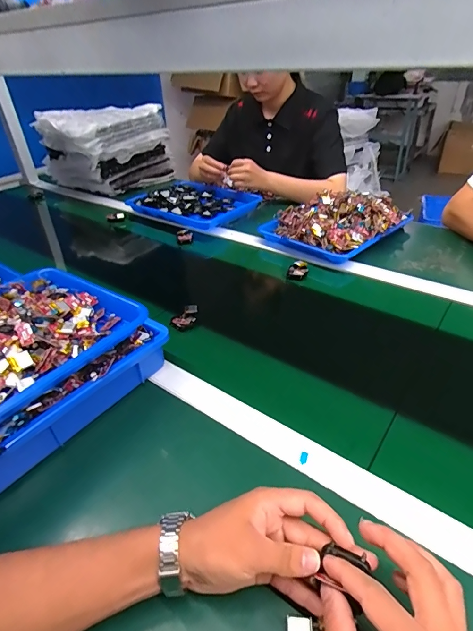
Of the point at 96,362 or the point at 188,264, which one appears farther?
the point at 188,264

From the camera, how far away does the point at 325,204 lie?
0.868 metres

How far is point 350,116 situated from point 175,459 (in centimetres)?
152.0

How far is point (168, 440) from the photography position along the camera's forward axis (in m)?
0.453

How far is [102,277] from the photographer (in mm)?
1600

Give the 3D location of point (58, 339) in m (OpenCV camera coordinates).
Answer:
(-0.211, 0.028, 0.448)

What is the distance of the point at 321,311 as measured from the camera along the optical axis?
4.284 ft

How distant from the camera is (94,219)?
132.1 centimetres

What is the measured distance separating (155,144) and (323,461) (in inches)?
43.66

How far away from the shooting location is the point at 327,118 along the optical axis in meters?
1.031

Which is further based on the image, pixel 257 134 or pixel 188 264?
pixel 188 264

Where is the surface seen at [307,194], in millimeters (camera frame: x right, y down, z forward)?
(194, -333, 1035)

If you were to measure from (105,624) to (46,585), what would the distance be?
6.4 centimetres

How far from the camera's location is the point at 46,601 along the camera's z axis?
0.274m

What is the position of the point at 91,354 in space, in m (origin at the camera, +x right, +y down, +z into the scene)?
(-0.163, 0.044, 0.423)

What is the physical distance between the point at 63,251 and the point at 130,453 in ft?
3.816

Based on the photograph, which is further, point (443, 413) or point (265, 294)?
point (265, 294)

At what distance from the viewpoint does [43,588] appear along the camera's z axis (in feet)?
0.903

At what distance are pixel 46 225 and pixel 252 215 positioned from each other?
80.6 cm

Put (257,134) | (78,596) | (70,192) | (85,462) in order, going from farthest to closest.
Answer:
(70,192) → (257,134) → (85,462) → (78,596)

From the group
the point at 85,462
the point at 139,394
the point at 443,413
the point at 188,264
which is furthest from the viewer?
the point at 188,264

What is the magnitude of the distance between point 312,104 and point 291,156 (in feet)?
0.468

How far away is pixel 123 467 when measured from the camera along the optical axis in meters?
0.442
